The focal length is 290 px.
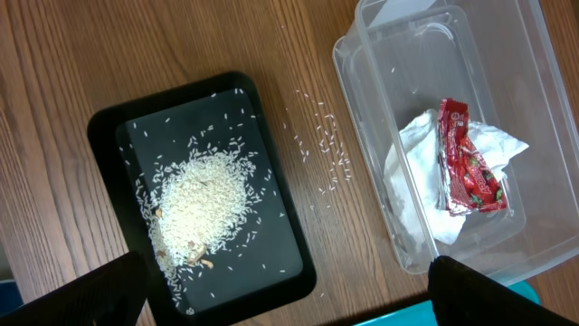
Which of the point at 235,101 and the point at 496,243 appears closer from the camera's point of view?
the point at 235,101

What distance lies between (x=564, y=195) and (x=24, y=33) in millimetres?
638

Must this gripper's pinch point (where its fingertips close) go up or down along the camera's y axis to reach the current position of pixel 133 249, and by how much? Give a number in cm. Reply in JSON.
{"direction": "down", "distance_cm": 6.1}

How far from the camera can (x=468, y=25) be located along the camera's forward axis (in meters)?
0.385

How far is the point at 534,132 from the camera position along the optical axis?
34.0 centimetres

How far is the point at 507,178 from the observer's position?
1.289 feet

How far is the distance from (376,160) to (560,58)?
30.6cm

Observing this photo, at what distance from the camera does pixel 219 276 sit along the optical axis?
36.3cm

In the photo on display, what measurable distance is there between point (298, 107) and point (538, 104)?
0.270 metres

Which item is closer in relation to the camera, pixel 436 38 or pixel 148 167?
pixel 148 167

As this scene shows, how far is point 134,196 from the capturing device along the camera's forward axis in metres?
0.348

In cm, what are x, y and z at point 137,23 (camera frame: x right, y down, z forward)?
(-18.5, -16.9, 34.9)

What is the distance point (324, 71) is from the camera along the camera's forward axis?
0.375 m

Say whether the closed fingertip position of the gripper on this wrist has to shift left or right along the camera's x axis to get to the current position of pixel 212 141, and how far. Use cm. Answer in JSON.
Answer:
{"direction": "left", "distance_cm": 9.5}

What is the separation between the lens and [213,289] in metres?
0.363

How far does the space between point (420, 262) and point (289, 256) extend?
175 mm

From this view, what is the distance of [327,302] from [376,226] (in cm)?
11.8

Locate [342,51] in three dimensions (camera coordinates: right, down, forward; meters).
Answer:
(0.065, -0.143, 0.372)

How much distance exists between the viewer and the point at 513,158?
1.259 feet

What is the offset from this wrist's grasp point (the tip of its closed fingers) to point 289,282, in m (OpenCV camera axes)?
(-0.001, 0.116, 0.277)

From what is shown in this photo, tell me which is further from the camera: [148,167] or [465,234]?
[465,234]

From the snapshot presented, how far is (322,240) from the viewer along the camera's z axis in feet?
1.246

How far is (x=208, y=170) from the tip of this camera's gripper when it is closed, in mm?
282

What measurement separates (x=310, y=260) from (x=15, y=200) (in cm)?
35.5

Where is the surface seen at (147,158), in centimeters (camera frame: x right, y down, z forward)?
(-17.1, -0.7, 35.1)
